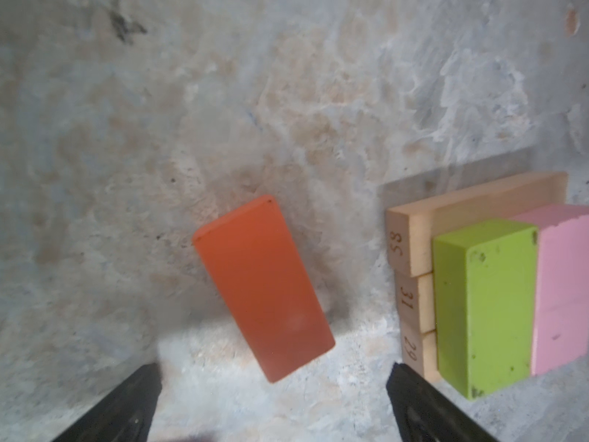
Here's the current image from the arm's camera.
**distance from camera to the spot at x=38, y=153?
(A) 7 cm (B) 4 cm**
A

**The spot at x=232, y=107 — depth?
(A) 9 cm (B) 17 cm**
A

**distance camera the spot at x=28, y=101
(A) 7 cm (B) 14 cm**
A

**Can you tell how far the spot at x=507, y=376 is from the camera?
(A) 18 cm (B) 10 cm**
B

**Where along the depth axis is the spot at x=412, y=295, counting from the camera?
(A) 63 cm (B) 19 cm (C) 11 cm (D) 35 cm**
C

